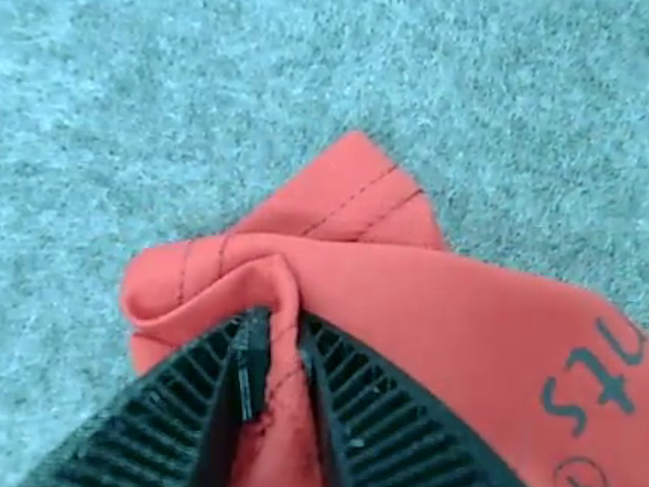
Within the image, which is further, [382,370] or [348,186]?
[348,186]

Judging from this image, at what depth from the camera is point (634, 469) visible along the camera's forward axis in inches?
5.41

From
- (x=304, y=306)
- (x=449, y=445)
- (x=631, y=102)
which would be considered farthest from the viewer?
(x=631, y=102)

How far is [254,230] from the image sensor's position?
0.136 m

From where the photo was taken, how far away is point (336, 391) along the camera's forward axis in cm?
10.5

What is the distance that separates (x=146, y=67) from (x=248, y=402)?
0.067 m

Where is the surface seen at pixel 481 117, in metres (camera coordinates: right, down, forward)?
(0.033, -0.027, 0.147)

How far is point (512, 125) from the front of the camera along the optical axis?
5.86 inches

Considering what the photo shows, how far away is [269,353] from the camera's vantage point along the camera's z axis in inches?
4.79

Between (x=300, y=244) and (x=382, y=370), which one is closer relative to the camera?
(x=382, y=370)

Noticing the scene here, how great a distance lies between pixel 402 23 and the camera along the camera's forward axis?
14.4 centimetres

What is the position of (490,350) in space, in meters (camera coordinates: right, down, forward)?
(0.032, 0.021, 0.135)

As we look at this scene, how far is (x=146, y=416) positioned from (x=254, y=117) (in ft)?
0.214

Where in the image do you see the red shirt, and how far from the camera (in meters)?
[478,332], 0.135 meters

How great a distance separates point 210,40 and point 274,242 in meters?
0.043

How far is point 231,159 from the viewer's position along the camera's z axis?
0.138 m

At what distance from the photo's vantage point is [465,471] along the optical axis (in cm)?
8.6
